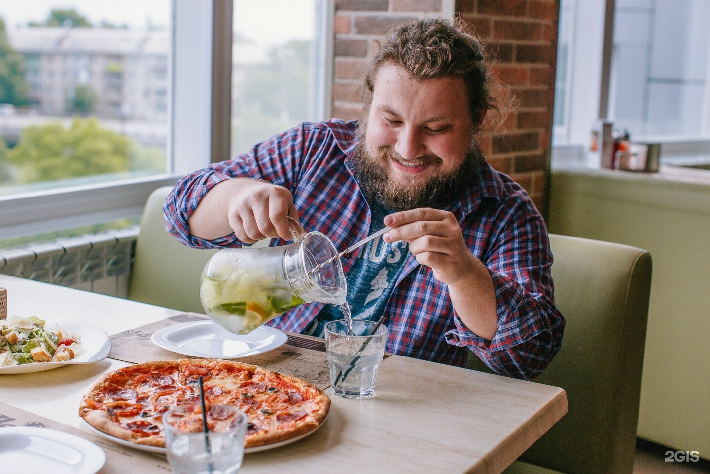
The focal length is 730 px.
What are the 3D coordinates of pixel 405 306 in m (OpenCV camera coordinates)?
(0.11, 0.15, 1.56)

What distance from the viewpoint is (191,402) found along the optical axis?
1.03 m

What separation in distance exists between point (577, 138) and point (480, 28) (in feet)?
4.37

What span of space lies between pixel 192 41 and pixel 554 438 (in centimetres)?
171

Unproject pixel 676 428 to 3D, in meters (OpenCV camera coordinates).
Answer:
(1.08, 0.64, 2.43)

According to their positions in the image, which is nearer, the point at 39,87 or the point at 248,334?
the point at 248,334

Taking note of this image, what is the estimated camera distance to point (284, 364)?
1.23 meters

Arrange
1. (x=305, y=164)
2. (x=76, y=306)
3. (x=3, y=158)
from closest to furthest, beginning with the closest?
(x=76, y=306), (x=305, y=164), (x=3, y=158)

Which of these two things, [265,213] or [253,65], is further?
[253,65]

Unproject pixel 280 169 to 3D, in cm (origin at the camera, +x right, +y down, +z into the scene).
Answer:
(-18, -16, 177)

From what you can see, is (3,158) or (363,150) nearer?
(363,150)

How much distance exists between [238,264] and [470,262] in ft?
1.27

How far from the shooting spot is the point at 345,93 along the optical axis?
262cm

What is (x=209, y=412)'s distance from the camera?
0.94 m

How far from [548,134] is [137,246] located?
165 centimetres

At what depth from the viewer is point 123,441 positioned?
90 centimetres

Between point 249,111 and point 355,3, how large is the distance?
1.77ft

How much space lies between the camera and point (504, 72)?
2.58 m

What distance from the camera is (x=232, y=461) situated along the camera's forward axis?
2.54 ft

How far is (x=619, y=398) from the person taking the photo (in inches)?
59.8

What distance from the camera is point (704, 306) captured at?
2412 millimetres

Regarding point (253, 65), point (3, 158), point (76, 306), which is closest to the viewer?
point (76, 306)

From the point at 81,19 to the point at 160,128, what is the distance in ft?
1.45
